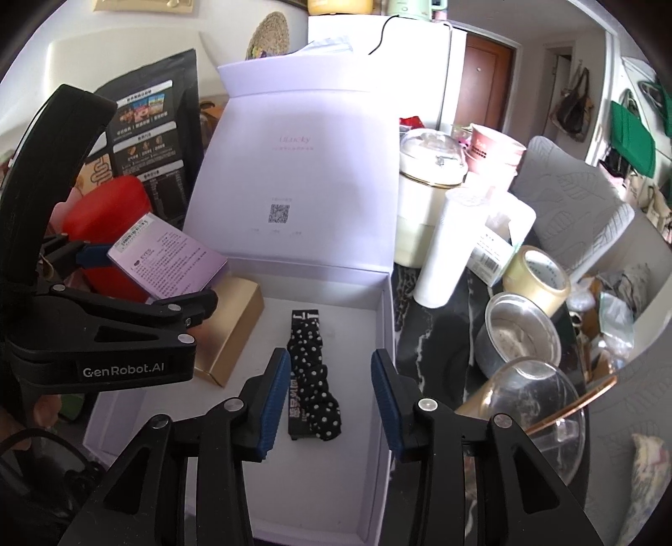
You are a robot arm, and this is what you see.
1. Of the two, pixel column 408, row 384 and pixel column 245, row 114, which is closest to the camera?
pixel column 408, row 384
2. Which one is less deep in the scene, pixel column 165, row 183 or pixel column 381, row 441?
pixel column 381, row 441
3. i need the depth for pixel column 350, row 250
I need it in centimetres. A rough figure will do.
23
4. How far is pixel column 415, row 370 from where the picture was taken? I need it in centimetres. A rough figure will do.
23
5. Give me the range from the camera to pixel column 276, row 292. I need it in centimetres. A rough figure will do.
27
